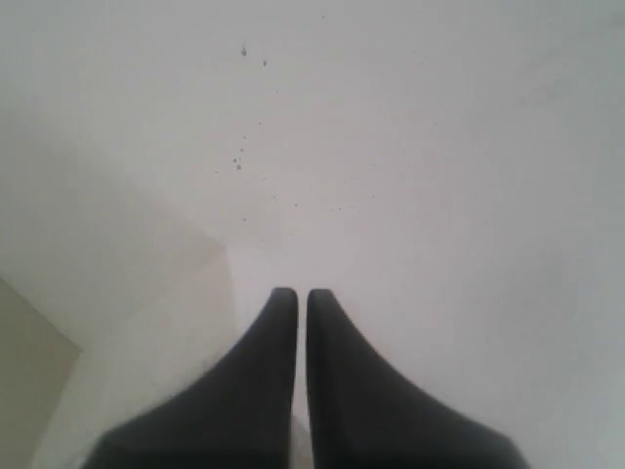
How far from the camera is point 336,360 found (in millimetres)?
81

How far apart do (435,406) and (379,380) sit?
0.011 metres

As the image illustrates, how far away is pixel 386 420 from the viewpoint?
60 mm

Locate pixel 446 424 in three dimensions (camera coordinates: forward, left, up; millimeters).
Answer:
(60, -17, -26)

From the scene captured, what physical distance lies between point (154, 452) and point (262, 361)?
0.031m

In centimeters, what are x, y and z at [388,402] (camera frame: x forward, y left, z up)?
(6.6, -1.1, -2.6)

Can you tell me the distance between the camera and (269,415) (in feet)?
0.210

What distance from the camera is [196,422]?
5.8 cm

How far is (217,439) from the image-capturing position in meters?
0.053

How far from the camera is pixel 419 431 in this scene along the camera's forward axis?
0.187 ft

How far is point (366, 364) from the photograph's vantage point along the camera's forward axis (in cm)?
7.9

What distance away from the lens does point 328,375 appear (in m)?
0.078

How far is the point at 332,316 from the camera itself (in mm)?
101

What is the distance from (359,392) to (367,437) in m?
0.014

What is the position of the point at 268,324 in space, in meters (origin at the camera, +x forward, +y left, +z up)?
(0.095, 0.008, -0.022)
